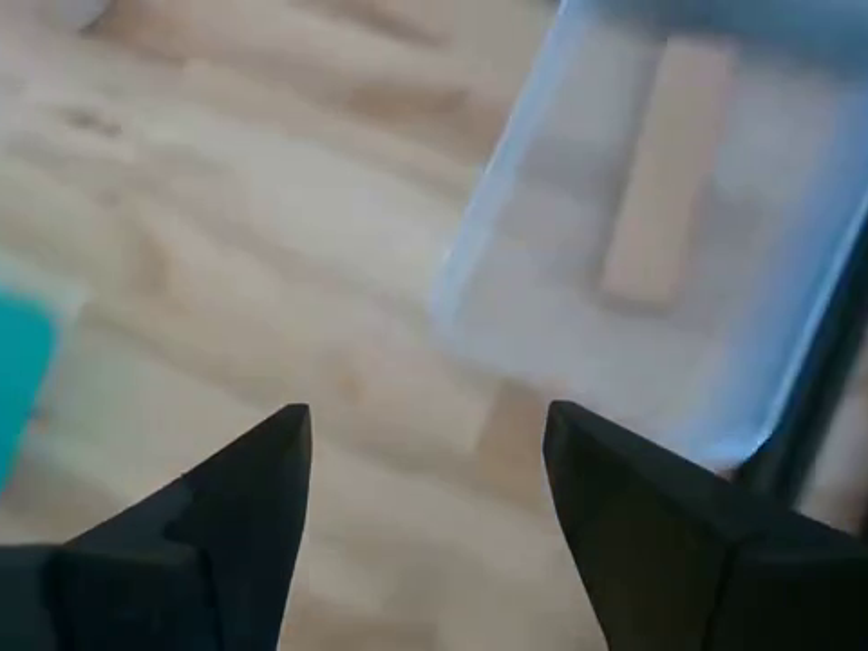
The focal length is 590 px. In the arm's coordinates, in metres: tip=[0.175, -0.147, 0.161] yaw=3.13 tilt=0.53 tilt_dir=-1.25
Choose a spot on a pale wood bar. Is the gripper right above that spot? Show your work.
Pale wood bar: at (666, 172)
Where the gripper would land: (467, 416)
Gap right in the picture ≈ 0.094 m
Gap up in the picture ≈ 0.114 m
Picture right, in the arm's axes = (cos(yaw), sin(yaw)) = (cos(3.13), sin(3.13)) = (-1.000, 0.012)
Picture up, in the arm's axes = (-sin(yaw), cos(yaw)) = (-0.012, -1.000)
Move = gap right × picture right + gap up × picture up = 0.094 × (-1.000, 0.012) + 0.114 × (-0.012, -1.000) = (-0.095, -0.113) m
New position = tip + move = (0.175, -0.147) + (-0.095, -0.113) = (0.080, -0.260) m
Distance to move = √((-0.095)² + (-0.113)²) = 0.148 m
Lined up (within 0.02 m)? 0.148 ≥ 0.02, so no
